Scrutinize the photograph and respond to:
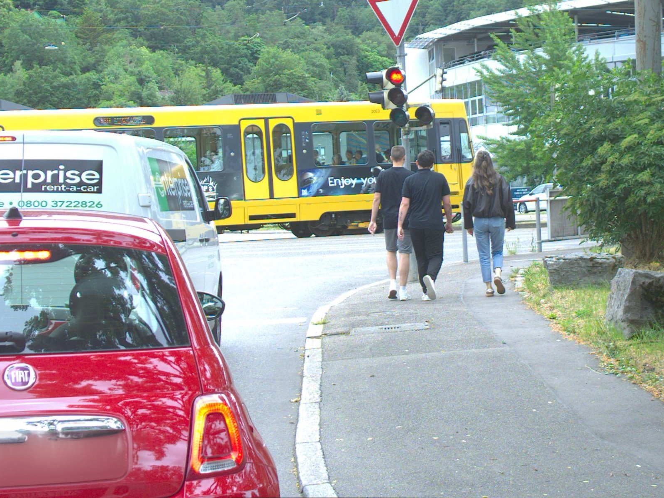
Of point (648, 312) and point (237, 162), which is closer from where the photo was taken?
point (648, 312)

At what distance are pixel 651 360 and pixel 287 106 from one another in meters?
26.0

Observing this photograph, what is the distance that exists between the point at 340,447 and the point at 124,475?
4258mm

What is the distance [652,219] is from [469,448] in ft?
38.6

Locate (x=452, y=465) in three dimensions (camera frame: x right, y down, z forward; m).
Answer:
(0.65, 1.15, 7.63)

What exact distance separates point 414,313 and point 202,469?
36.0ft

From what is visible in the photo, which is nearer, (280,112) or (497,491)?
(497,491)

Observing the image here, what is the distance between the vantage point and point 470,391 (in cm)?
989

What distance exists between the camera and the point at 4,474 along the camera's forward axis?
13.4ft

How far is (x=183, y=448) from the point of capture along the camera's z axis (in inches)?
164

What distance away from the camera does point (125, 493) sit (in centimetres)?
410

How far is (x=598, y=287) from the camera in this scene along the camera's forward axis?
1550 centimetres

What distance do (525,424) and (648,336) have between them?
2849 mm

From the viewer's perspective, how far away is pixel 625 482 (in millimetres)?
6953

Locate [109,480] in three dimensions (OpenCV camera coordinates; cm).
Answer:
(-63, 65, 403)

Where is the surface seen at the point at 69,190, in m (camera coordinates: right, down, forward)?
(-1.67, -0.37, 9.03)

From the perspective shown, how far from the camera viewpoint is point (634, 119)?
60.5 ft

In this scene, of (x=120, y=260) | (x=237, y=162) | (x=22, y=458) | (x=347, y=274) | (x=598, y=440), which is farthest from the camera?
(x=237, y=162)

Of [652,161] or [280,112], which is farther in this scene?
[280,112]

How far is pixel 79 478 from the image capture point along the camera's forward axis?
13.4 feet

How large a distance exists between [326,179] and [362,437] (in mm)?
27716

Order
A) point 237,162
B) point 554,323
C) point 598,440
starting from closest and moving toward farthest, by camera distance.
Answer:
point 598,440
point 554,323
point 237,162

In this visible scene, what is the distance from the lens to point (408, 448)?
26.8 ft
